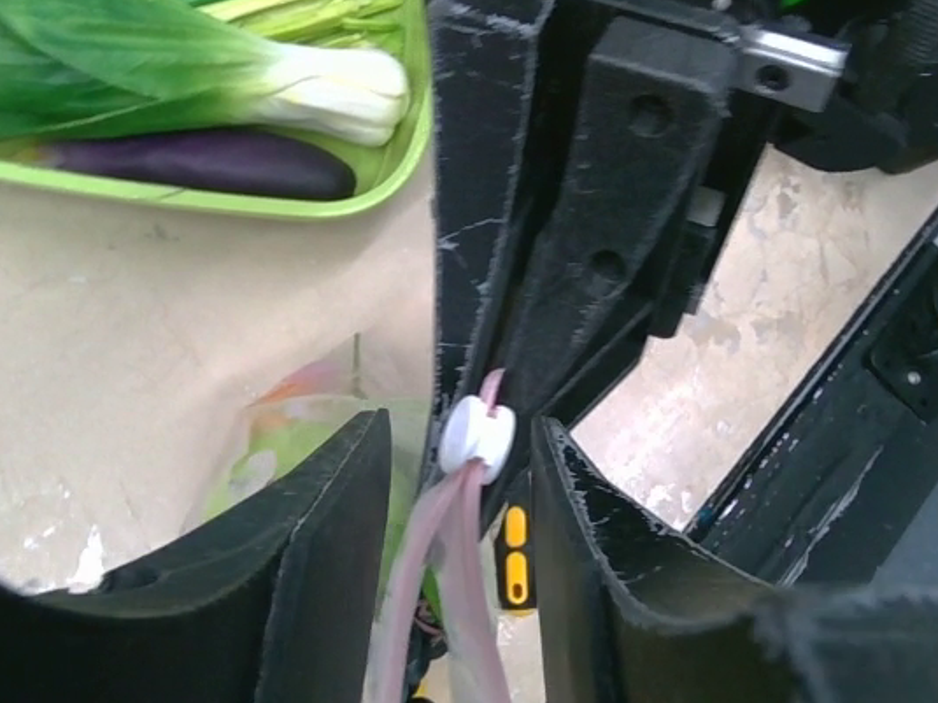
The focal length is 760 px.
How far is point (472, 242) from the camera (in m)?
0.153
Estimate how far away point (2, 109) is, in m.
0.381
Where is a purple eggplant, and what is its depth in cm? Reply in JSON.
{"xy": [237, 160], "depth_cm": 43.4}
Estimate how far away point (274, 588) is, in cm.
7.5
